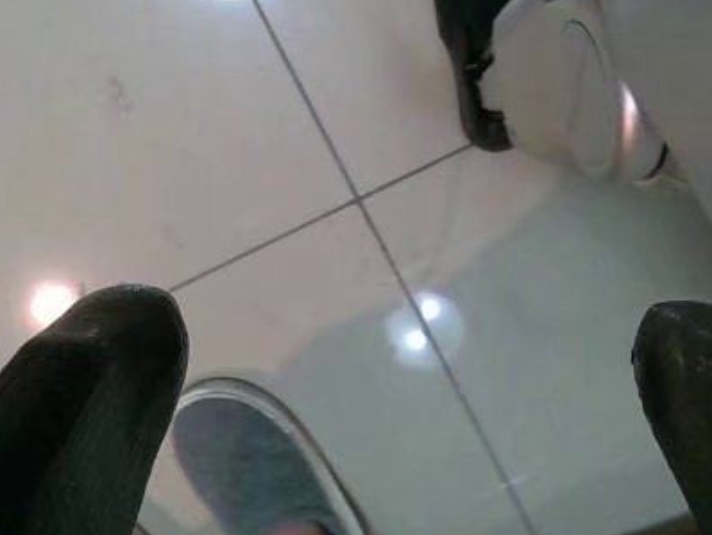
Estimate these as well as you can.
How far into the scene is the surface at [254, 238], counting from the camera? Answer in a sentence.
In camera coordinates, the surface at [254, 238] has a depth of 648 mm.
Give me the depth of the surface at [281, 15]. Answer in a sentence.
The estimated depth of the surface at [281, 15] from the camera is 583 mm.
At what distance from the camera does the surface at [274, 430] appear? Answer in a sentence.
From the viewpoint of this photo, the surface at [274, 430] is 694 mm away.
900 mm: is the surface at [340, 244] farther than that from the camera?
no
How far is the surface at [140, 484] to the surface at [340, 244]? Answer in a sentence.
From the surface at [140, 484] to the surface at [340, 244] it is 569 mm.
